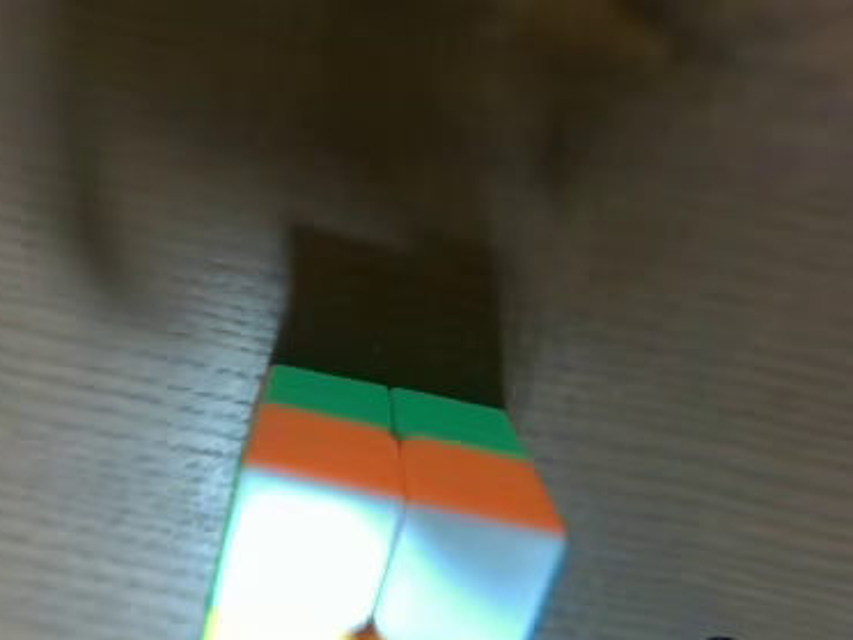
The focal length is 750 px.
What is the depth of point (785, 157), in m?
0.14
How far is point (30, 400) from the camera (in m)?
0.16
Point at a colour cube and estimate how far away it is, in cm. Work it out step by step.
Location: (393, 540)
Edge pixels: (224, 543), (540, 610)
Size in pixels = √((540 - 224)² + (610 - 543)²) = 323 px
True size ≈ 4.8 cm
Depth = focal length × true size / size in pixels = 750 × 4.8 / 323 = 11.1 cm
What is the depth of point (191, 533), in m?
0.17
